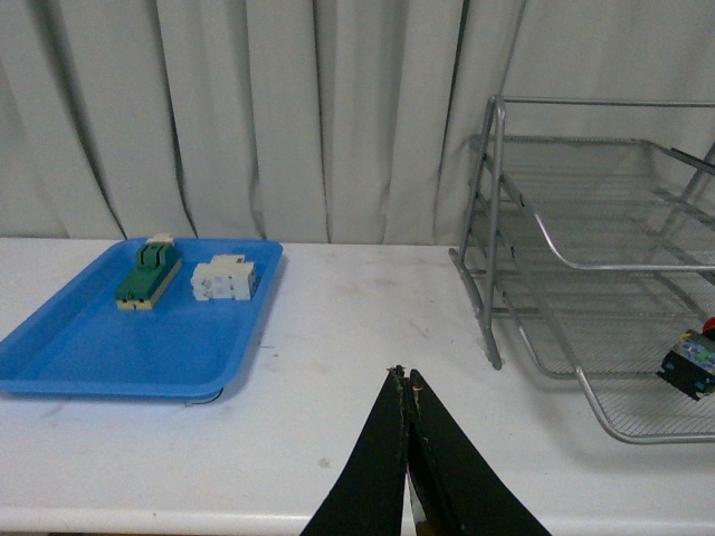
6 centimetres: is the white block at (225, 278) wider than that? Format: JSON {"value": true}
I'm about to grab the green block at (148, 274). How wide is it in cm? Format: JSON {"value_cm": 5.6}
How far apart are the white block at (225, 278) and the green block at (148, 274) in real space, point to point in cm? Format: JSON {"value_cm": 11.6}
